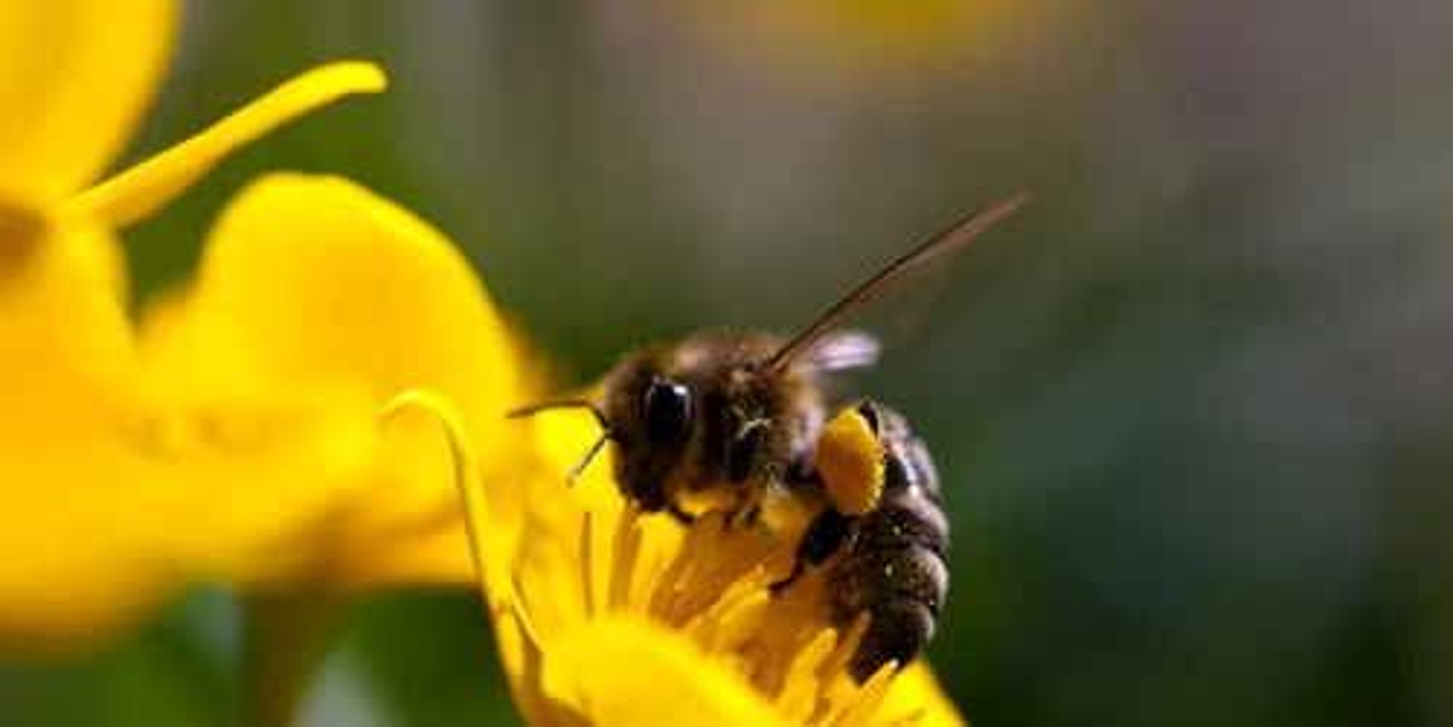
Prompt: Please tell me how long the bee at (x=748, y=394) is.
(A) 1.0 in (B) 2.0 in (C) 0.5 in (D) 4.1 in
Response: (C) 0.5 in

Prompt: Teleop here, how wide is the bee at (x=748, y=394) so I can set the jaws?
Response: 0.2 in

Prompt: Quick one: depth of the bee at (x=748, y=394)?
(A) 4.5 in (B) 3.1 in
Response: (B) 3.1 in

